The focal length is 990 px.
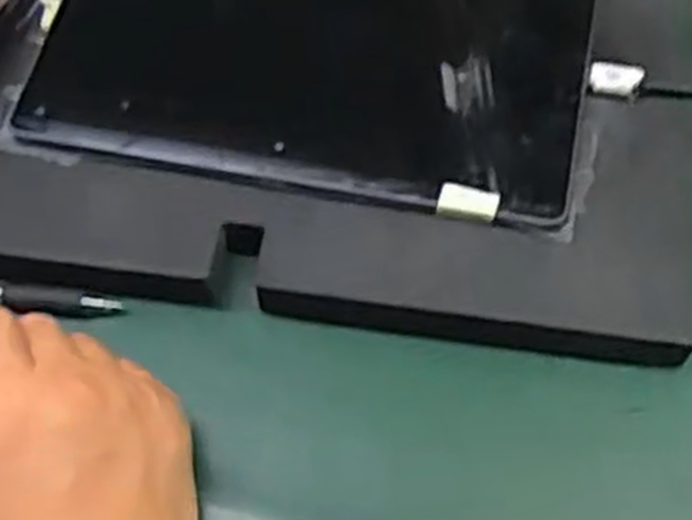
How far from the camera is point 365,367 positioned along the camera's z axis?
16.77 inches

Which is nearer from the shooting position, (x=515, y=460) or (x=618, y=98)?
(x=515, y=460)

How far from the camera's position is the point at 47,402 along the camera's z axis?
34.2cm

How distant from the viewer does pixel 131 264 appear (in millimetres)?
422

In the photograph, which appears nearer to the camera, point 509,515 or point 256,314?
point 509,515

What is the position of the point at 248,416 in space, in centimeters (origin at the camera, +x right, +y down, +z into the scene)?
(-4.2, 6.7, 41.9)

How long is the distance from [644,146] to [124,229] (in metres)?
0.23

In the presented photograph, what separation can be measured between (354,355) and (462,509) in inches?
3.15

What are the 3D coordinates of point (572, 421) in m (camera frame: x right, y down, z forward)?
(0.094, 0.068, 0.413)

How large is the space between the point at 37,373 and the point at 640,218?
263mm

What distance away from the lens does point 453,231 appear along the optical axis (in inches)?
16.82

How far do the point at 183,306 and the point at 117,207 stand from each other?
0.05 metres

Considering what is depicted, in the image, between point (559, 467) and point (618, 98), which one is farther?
point (618, 98)

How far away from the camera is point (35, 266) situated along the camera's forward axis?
428 millimetres

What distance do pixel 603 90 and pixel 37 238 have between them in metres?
0.26

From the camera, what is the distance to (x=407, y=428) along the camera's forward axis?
0.41 meters

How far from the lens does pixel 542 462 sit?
1.329 feet

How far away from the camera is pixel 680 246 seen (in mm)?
440

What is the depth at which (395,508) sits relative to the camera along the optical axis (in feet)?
1.31

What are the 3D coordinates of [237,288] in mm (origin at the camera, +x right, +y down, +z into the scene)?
(-49, 13, 448)

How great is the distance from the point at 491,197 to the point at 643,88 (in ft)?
0.31
